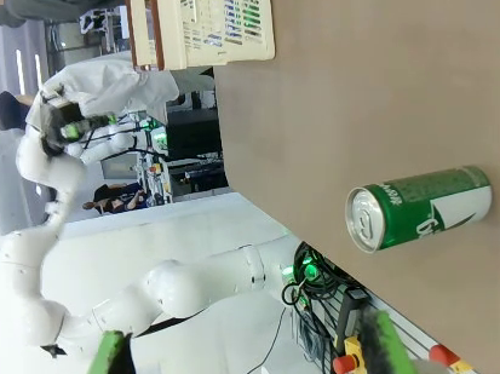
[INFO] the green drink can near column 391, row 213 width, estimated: 2 inches
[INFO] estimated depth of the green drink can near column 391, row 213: 12 inches
